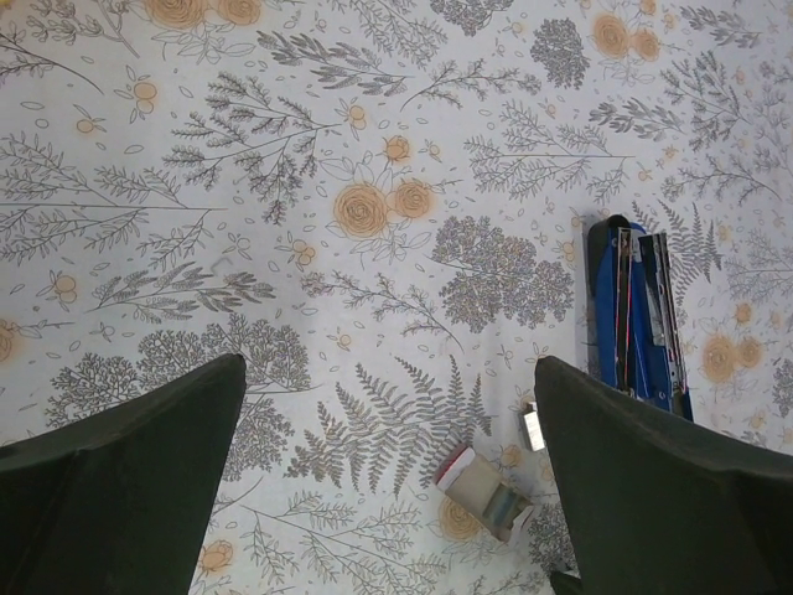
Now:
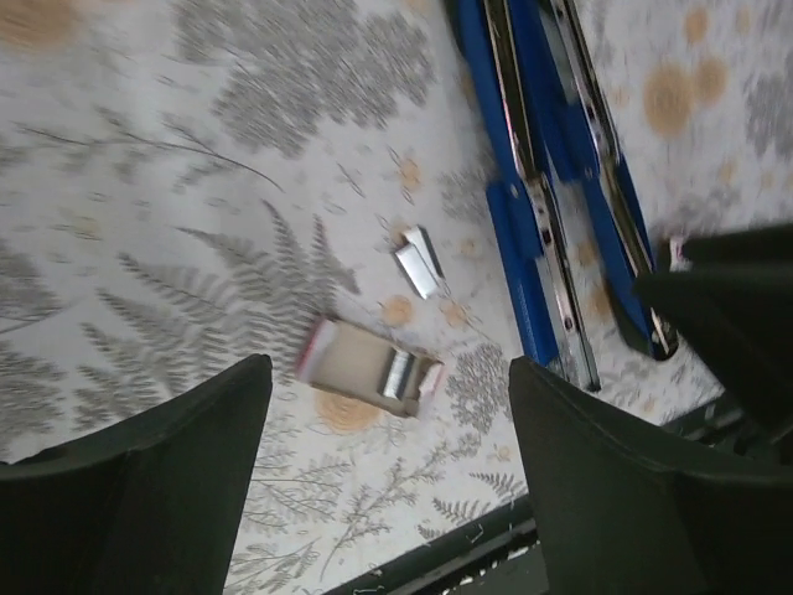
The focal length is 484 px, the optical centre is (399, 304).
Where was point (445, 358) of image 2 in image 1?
[535, 503]
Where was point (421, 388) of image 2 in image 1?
[514, 521]
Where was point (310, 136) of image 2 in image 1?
[489, 322]
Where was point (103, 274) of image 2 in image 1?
[342, 373]
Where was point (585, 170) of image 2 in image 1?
[659, 393]
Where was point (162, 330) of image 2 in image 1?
[362, 422]
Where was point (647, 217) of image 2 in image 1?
hidden
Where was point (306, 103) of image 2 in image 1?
[493, 301]
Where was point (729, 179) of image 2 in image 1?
[758, 426]
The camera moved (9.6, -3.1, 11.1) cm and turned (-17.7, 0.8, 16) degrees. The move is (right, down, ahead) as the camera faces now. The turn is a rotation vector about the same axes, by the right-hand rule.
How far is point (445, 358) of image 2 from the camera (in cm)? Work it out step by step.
Same point in image 1: (535, 503)
Lens distortion: small
With the camera's turn undone = (535, 503) rotated by (17.7, -0.8, -16) degrees = (546, 304)
Shift in x = 546 - 445 = 101 px
Pixels from centre = 546 - 399 = 147 px
Depth = (focal length * move right - pixels from centre * move ahead) / shift = (484 * 9.6 - 147 * 11.1) / 101 = (4646.4 - 1631.7) / 101 = 3014.7 / 101 = 29.8 cm
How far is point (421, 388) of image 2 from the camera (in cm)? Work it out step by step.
Same point in image 1: (514, 521)
Lens distortion: small
With the camera's turn undone = (514, 521) rotated by (17.7, -0.8, -16) degrees = (530, 325)
Shift in x = 530 - 421 = 109 px
Pixels from centre = 530 - 399 = 131 px
Depth = (focal length * move right - pixels from centre * move ahead) / shift = (484 * 9.6 - 131 * 11.1) / 109 = (4646.4 - 1454.1) / 109 = 3192.3 / 109 = 29.3 cm
